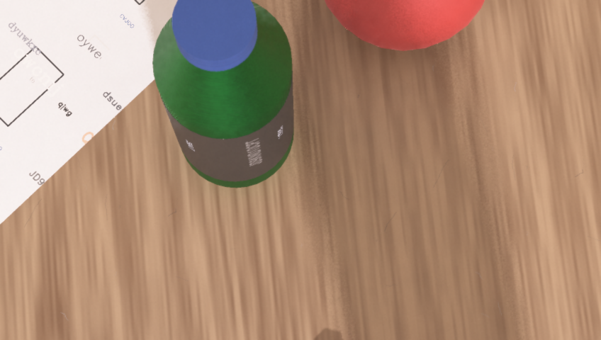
Based on this photo, what's the distance between the spot at pixel (210, 5) and the bottle at pixel (227, 88)? Answer in a sentence.
The straight-line distance between the spot at pixel (210, 5) and the bottle at pixel (227, 88) is 3.6 centimetres.
Is the camera closer to the spot at pixel (257, 0) than to the spot at pixel (278, 117)? (yes/no)
No.
Estimate the camera's range to the bottle at pixel (227, 88). Answer in a sentence.
Looking through the camera, the bottle at pixel (227, 88) is about 49.3 centimetres away.
